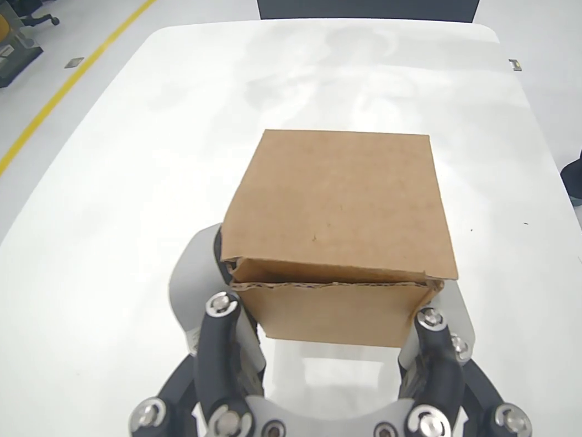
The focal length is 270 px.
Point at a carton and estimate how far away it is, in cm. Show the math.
Location: (338, 208)
Opposite edges: (221, 232), (451, 243)
Size in the image = √((451 − 221)² + (243 − 232)²) = 230 px
Real size ≈ 7.8 cm
Depth = focal length × real size / size in the image = 270 × 7.8 / 230 = 9.2 cm
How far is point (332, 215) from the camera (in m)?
0.095
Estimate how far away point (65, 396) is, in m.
0.192
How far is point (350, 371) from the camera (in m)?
0.193
